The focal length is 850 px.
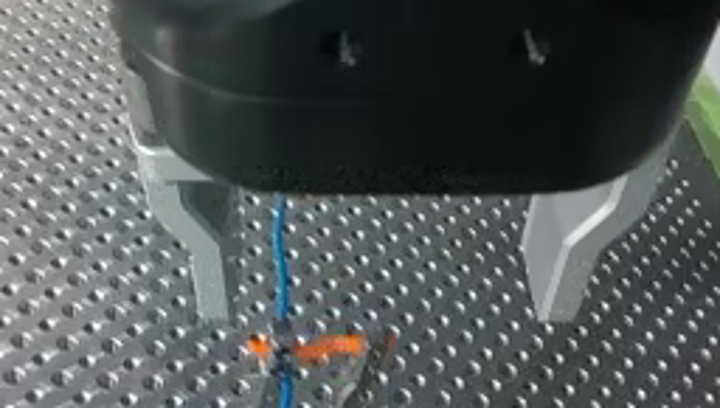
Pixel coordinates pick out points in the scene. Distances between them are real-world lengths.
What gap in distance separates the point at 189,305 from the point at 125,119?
0.151 metres

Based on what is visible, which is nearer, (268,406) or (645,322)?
(268,406)

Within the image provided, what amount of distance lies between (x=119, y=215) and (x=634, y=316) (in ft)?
0.964

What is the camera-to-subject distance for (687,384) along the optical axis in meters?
0.467

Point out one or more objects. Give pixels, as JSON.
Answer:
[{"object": "blue cable", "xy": [279, 257]}, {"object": "post", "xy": [302, 389]}]

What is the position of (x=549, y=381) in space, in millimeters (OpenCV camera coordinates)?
(98, 92, 441)

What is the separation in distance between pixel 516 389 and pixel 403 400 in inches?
2.34

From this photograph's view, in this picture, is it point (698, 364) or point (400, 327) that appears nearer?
point (400, 327)

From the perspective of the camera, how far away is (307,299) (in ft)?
1.473

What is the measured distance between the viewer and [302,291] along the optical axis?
448mm

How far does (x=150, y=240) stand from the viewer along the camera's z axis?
1.478ft

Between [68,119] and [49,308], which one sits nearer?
[49,308]

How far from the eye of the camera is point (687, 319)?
50.1 cm

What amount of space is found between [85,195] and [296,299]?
13.1cm

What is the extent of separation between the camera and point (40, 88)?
521 mm

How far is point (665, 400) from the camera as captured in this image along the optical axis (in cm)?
45.0

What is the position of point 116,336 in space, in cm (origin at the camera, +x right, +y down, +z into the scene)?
(-11.6, 6.3, 39.9)

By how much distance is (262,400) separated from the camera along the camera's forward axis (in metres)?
0.221
